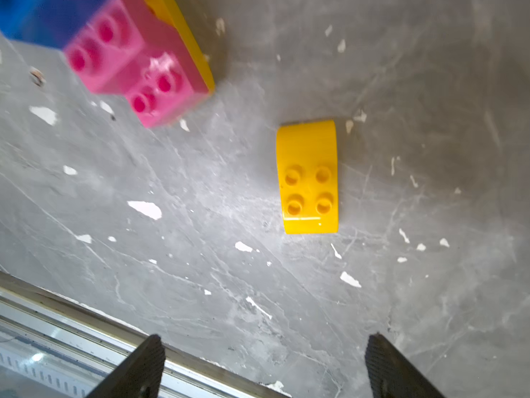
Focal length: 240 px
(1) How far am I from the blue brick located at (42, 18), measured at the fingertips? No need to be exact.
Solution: roughly 5 inches
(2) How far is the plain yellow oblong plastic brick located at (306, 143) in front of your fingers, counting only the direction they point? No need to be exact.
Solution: roughly 3 inches
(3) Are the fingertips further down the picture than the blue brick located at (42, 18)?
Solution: yes
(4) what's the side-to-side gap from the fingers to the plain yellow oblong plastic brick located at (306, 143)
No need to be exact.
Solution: 1 inch right
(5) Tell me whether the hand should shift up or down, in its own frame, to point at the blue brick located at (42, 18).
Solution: up
